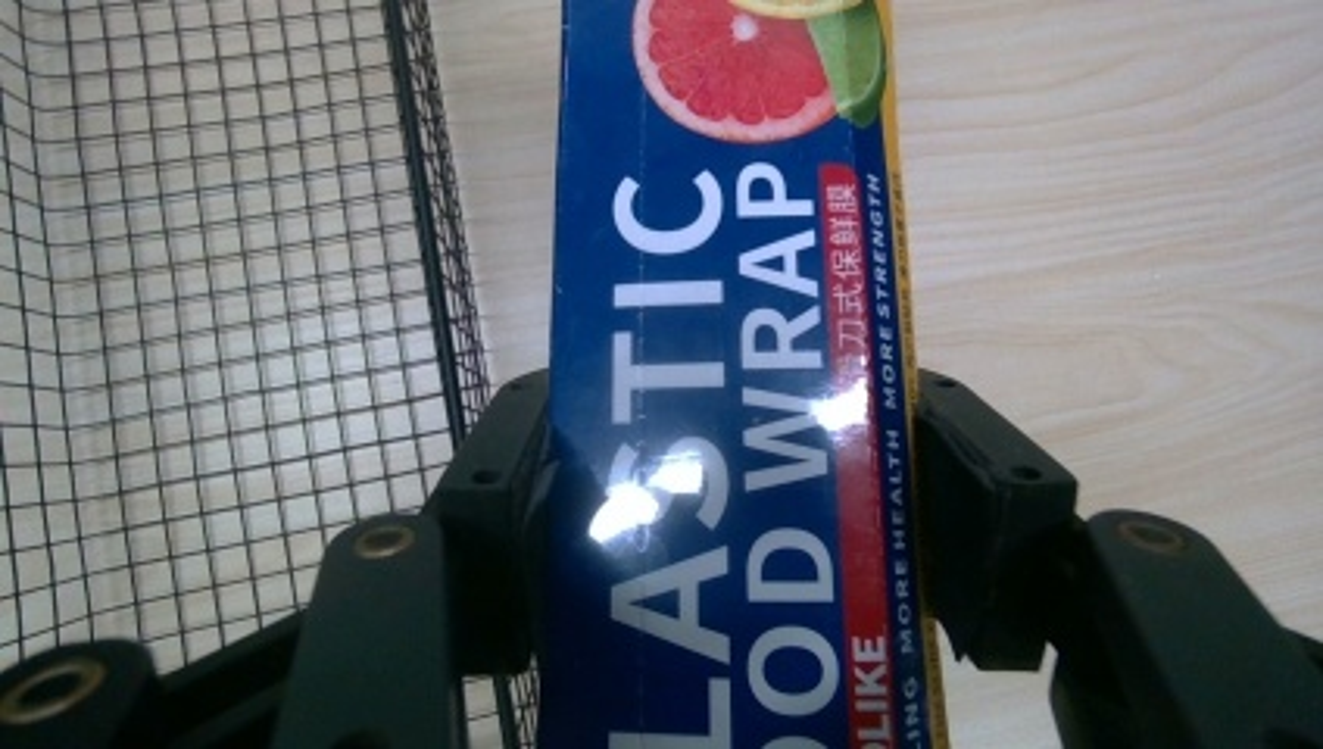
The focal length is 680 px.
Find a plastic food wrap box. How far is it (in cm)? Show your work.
Location: (734, 388)
Opposite edges: (550, 374), (915, 374)
Apparent size = 915 − 550 = 365 px
Real size ≈ 4.7 cm
Depth = focal length × real size / apparent size = 680 × 4.7 / 365 = 8.8 cm
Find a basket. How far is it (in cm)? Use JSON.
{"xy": [201, 313], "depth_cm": 24.4}
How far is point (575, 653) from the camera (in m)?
0.079
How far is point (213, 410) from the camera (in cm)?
24.1
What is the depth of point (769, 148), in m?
0.092
